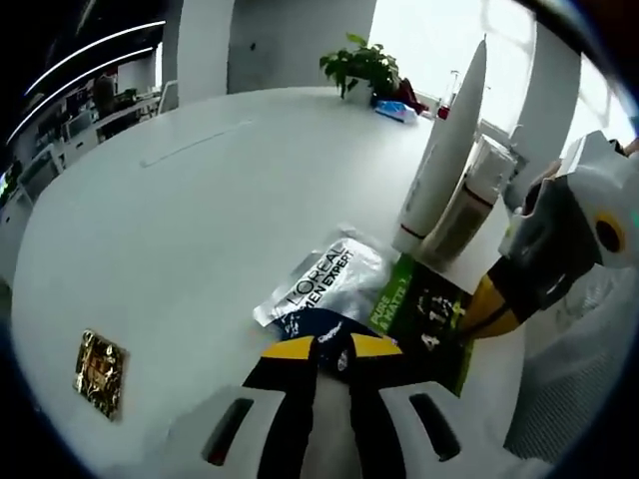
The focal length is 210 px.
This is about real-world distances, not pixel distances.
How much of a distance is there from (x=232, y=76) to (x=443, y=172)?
146.12 inches

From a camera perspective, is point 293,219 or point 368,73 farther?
point 368,73

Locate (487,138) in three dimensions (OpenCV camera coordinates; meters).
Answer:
(0.134, -0.083, 0.119)

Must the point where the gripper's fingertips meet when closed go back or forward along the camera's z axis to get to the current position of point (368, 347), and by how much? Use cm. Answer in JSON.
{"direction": "back", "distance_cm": 4.0}

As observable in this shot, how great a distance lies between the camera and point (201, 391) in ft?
0.283

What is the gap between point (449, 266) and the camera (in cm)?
18.3

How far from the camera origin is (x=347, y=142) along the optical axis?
377 mm

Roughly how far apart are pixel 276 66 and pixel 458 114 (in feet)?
10.199

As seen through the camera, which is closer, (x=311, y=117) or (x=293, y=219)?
(x=293, y=219)

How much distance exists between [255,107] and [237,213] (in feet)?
1.797

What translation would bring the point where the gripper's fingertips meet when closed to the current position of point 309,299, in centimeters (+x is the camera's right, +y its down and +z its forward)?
(-0.8, -0.9, 1.7)

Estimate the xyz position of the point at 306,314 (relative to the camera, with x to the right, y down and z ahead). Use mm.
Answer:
(-12, 49, 132)

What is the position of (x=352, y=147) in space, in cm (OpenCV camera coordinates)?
(5.4, -17.0, 36.2)

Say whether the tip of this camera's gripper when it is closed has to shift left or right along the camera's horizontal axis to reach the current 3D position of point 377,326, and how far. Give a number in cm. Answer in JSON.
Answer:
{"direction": "right", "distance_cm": 3.9}

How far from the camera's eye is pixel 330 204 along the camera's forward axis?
226 millimetres

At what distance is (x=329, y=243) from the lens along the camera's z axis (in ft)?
0.607

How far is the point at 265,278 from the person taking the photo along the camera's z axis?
5.98 inches

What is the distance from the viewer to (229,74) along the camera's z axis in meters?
2.354

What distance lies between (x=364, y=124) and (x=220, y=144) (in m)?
0.386

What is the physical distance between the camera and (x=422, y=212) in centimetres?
14.4

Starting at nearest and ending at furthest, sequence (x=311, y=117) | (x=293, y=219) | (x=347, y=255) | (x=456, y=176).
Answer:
(x=456, y=176) → (x=347, y=255) → (x=293, y=219) → (x=311, y=117)

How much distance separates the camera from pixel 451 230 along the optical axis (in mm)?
147

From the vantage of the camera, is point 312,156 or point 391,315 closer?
point 391,315

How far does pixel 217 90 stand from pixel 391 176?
2.884m

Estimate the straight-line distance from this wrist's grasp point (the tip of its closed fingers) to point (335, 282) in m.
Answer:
0.037

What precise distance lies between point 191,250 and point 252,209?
0.075 m

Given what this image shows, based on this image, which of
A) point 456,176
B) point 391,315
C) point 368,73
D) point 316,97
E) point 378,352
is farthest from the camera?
point 316,97
